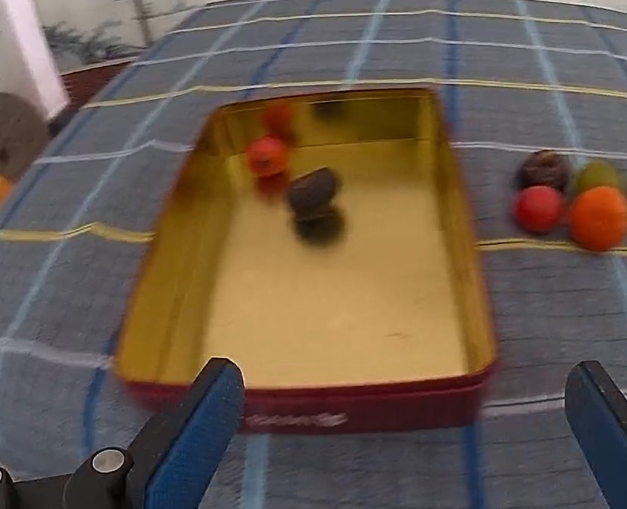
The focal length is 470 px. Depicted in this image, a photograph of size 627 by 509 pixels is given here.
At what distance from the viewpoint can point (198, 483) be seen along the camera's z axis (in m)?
0.086

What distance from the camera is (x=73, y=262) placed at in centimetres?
32.6

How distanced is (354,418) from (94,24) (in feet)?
5.352

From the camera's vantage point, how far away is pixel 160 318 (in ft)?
0.836

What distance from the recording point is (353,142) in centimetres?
36.6

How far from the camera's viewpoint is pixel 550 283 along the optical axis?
0.249 metres

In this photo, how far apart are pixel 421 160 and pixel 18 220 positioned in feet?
1.220

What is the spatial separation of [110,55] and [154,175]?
1.355 meters

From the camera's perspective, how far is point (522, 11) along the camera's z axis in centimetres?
54.8

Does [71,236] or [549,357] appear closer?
[549,357]

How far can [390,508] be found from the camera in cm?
18.6

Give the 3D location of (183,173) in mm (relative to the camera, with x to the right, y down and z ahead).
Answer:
(-87, -52, 297)

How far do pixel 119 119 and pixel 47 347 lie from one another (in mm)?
294

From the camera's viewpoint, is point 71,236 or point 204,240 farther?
point 71,236

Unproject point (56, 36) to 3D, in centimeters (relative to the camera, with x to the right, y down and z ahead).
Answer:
(-98.9, -76.6, 140.6)

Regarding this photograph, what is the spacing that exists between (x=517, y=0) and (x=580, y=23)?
12.1 cm

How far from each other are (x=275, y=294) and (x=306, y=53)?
346 mm

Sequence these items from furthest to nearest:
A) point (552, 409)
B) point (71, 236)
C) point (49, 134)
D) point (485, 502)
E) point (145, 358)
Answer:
1. point (49, 134)
2. point (71, 236)
3. point (145, 358)
4. point (552, 409)
5. point (485, 502)

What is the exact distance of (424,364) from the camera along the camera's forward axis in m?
0.231

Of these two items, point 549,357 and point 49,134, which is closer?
point 549,357

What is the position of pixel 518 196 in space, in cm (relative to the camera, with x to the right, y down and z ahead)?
(14.2, -4.0, 30.1)

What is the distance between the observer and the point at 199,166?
0.323 meters

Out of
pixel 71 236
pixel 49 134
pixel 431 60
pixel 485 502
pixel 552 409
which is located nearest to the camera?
pixel 485 502
